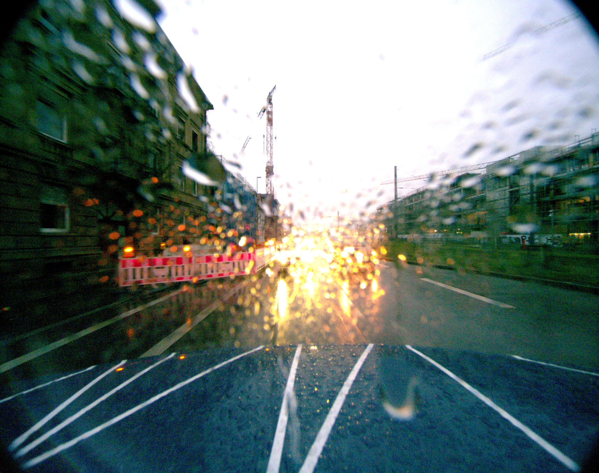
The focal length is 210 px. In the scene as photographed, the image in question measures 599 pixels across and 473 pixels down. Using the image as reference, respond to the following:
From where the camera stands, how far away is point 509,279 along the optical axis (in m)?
6.93

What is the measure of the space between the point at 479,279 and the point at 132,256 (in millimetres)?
16796

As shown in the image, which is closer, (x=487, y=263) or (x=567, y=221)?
(x=487, y=263)

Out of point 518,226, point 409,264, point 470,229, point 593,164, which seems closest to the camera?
point 409,264

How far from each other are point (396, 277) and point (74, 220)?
1344cm

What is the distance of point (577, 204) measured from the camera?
129 feet

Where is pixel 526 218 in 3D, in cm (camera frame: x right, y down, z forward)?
(4676, -429, 4354)

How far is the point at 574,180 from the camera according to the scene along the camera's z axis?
38.4 m

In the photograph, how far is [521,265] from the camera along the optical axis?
11774 millimetres

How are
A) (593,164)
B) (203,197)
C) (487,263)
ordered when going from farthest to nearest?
(593,164)
(203,197)
(487,263)

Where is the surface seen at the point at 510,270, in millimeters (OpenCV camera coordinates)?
(9232, 1405, 9271)

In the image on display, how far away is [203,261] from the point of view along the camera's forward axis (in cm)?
775

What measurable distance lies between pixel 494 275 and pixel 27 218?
16.6 meters

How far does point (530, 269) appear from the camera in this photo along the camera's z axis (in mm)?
9455

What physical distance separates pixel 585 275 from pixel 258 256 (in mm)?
13115

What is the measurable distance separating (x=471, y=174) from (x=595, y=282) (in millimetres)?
67995

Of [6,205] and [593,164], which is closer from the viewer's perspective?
[6,205]

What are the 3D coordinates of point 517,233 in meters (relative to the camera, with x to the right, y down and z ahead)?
(50.90, -1.29, 49.29)

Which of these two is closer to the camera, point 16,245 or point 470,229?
point 16,245

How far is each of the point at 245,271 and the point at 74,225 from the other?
290 inches

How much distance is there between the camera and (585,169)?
113 feet

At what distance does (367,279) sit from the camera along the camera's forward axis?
8.11 m

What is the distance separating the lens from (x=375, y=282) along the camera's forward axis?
24.7ft
